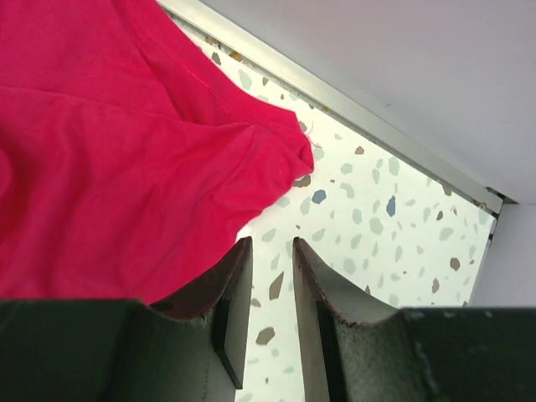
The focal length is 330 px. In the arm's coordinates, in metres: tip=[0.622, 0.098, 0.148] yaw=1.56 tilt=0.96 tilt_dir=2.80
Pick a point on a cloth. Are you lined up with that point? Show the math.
Cloth: at (138, 159)
Going straight down, the gripper lands at: (208, 229)
Gap right in the picture ≈ -0.051 m
Gap up in the picture ≈ 0.052 m
Picture right, in the arm's axes = (cos(yaw), sin(yaw)) = (cos(1.56), sin(1.56)) = (0.011, 1.000)
Picture up, in the arm's axes = (-sin(yaw), cos(yaw)) = (-1.000, 0.011)
Move = gap right × picture right + gap up × picture up = -0.051 × (0.011, 1.000) + 0.052 × (-1.000, 0.011) = (-0.053, -0.050) m
Target = tip + move = (0.622, 0.098) + (-0.053, -0.050) = (0.569, 0.048) m
Distance to move = √((-0.053)² + (-0.050)²) = 0.073 m
Lined up (within 0.02 m)? 0.073 ≥ 0.02, so no
